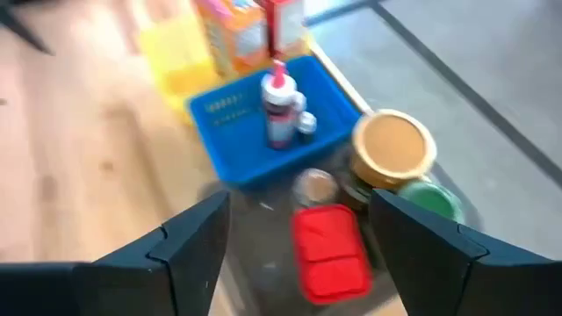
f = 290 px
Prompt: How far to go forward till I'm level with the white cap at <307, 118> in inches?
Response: About 8.1 in.

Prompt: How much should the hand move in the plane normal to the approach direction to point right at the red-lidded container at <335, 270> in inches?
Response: 1.1 in to the right, then 3.5 in down.

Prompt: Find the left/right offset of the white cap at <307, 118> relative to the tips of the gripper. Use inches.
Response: 0.8 in to the right.

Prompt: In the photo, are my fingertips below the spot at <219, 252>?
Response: No.

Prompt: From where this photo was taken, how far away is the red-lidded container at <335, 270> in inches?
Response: About 7.8 in.

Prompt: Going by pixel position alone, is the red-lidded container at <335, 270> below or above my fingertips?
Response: Below.

